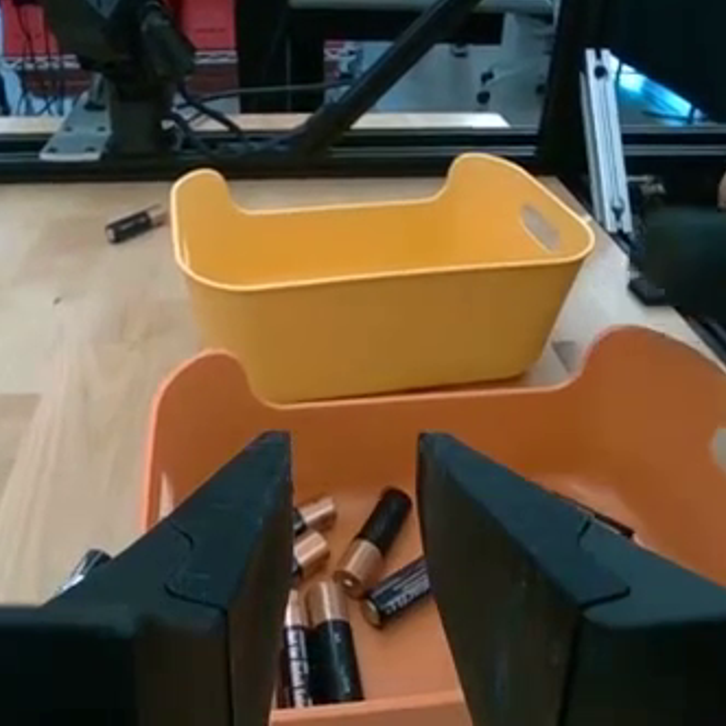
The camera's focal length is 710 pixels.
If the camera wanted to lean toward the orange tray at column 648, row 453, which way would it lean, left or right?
Right.
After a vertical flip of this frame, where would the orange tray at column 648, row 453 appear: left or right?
Right.
